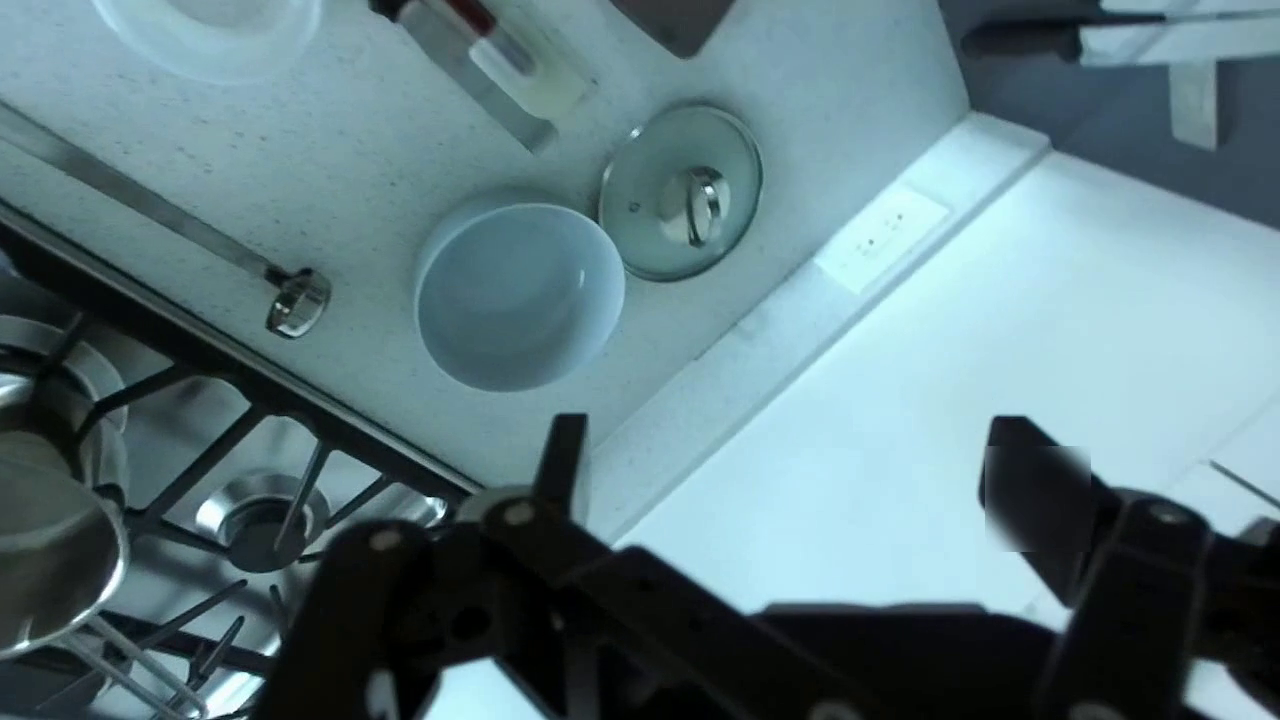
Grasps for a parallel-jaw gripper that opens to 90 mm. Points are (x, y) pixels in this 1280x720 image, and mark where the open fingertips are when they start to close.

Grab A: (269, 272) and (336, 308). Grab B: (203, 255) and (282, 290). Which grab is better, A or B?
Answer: A

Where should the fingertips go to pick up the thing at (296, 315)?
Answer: [[264, 273], [327, 320]]

